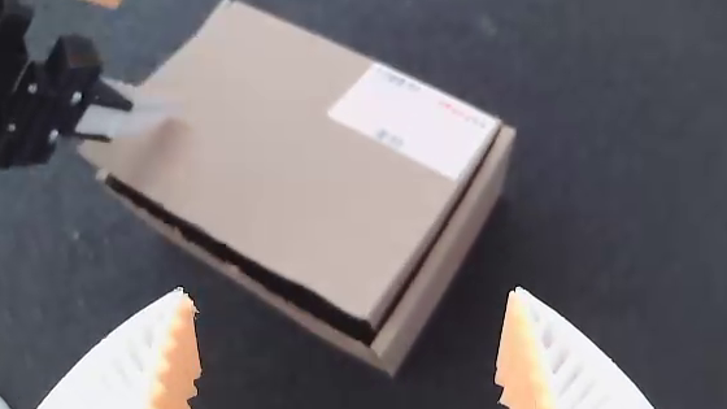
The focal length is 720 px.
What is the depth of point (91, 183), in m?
0.457
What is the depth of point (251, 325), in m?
0.409
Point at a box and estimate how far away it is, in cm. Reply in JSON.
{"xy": [325, 178], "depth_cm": 32.9}
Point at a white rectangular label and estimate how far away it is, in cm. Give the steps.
Pixel: (403, 113)
Opposite edges: (351, 87), (483, 154)
Size in the image = sqrt((483 - 351)^2 + (154 - 87)^2) = 148 px
Physical size: about 7.2 cm
Distance from the camera = focal length * physical size / size in the image = 720 * 7.2 / 148 = 35.0 cm
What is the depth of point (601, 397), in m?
0.110
